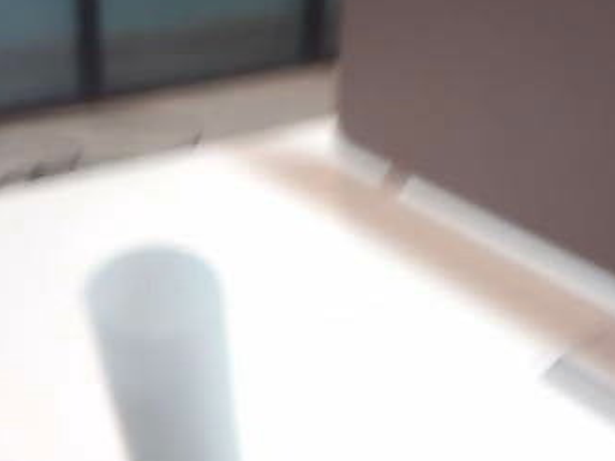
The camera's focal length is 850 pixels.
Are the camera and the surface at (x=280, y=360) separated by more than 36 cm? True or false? True
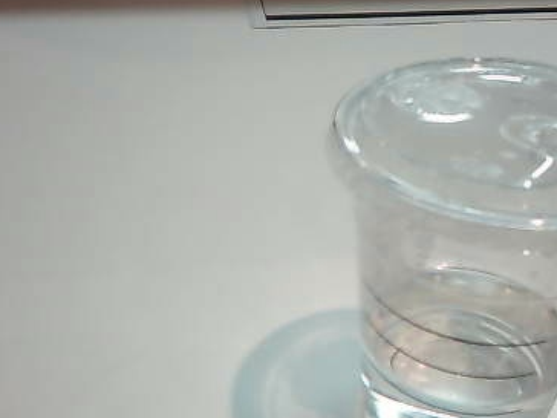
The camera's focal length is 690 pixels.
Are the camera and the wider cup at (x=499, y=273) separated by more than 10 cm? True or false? True
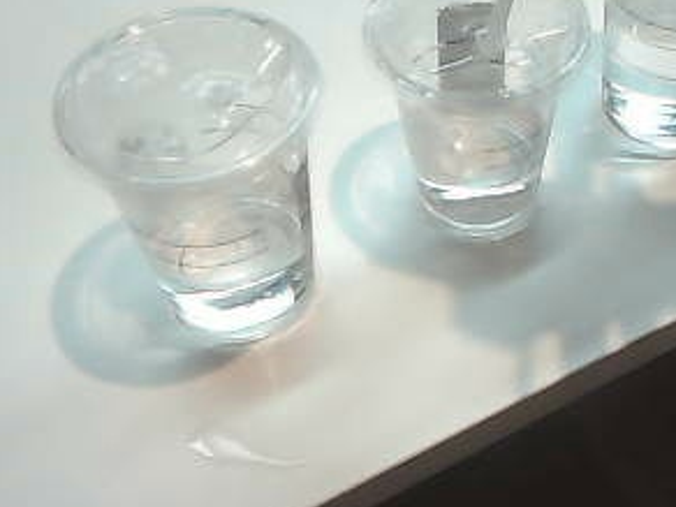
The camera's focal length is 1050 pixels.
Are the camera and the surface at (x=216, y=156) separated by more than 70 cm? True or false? False
